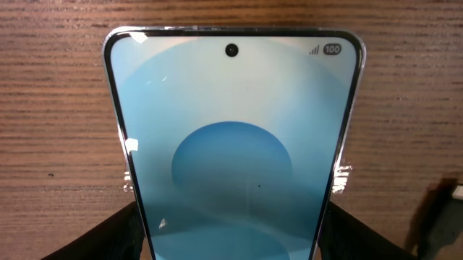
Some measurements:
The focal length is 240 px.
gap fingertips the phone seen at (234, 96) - 0.05m
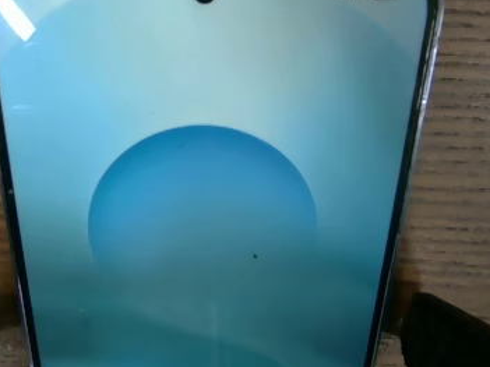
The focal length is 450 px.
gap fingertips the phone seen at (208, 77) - 0.05m
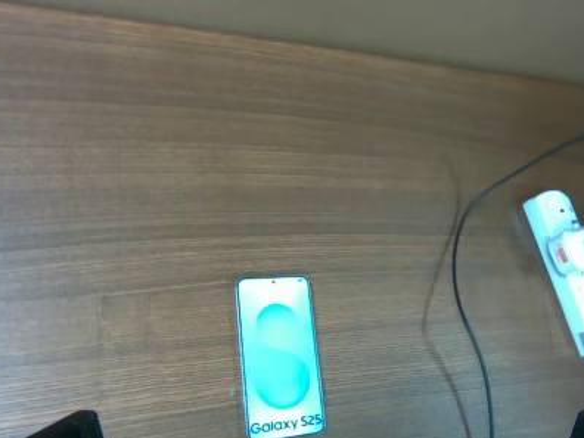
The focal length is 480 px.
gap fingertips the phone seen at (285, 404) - 0.35m
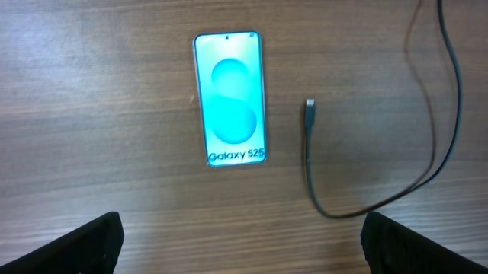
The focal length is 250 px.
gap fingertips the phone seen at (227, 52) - 0.21m
